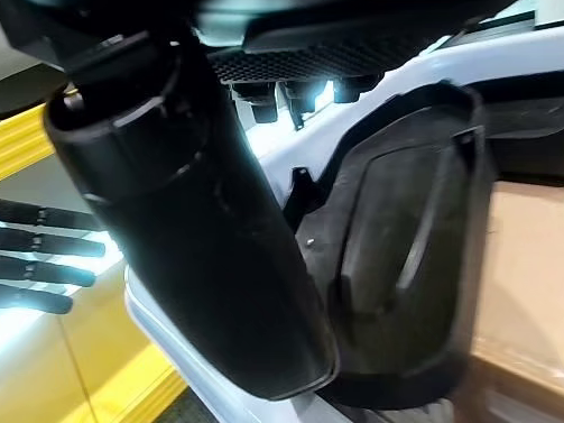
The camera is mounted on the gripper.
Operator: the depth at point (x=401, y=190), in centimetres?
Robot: Around 26.2 cm
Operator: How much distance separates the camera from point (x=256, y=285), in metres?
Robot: Around 0.071 m
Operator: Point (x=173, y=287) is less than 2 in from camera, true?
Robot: No
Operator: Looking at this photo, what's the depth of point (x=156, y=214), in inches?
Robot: Around 2.3 in
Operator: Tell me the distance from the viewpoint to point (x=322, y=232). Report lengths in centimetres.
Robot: Around 26.5 cm
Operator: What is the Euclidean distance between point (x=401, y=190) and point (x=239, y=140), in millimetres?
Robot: Around 223 mm
